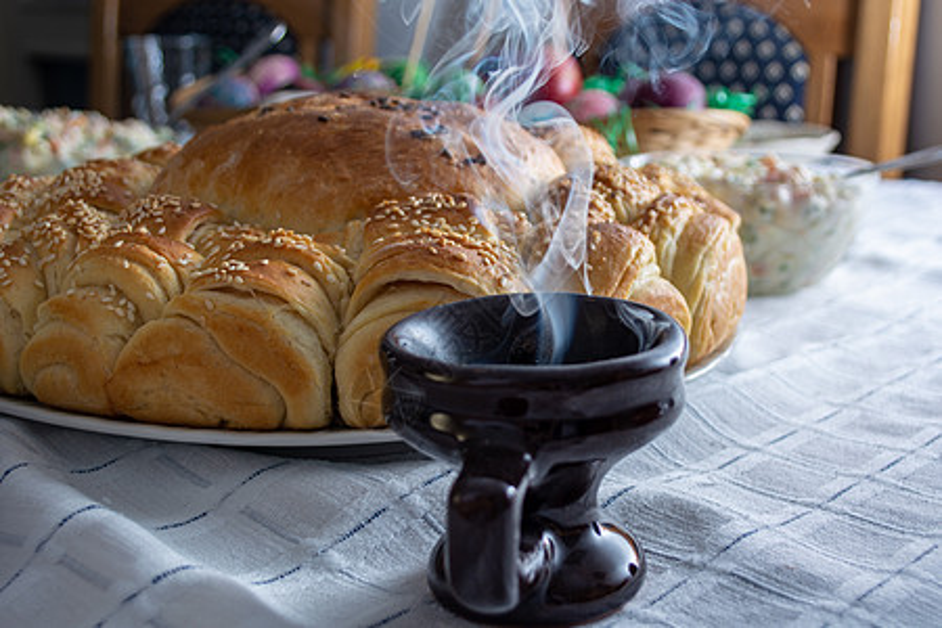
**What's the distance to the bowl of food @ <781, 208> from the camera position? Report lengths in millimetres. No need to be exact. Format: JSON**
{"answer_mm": 840}

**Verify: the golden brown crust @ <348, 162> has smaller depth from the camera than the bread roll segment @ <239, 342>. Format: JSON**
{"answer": false}

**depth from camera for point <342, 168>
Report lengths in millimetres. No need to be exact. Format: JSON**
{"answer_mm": 710}

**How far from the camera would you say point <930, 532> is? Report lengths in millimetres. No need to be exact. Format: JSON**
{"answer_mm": 575}

